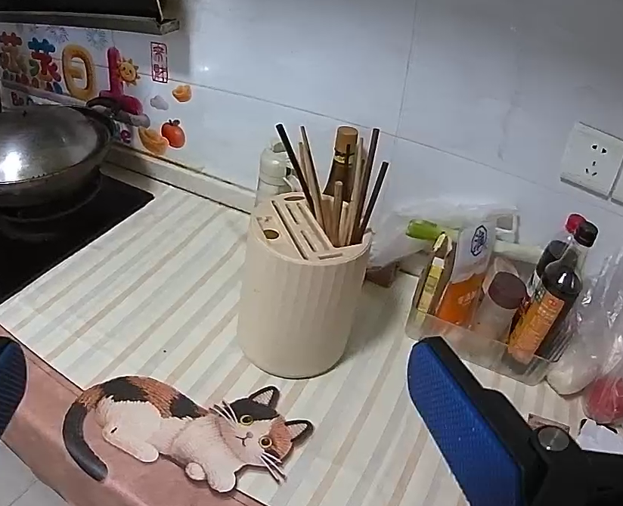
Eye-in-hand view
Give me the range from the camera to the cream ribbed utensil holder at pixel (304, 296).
51.3cm
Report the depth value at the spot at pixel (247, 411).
55.6cm
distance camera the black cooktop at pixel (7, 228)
73.6cm
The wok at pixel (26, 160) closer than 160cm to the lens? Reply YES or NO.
YES
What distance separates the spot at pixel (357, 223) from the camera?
55.1cm
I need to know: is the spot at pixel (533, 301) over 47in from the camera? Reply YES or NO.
NO
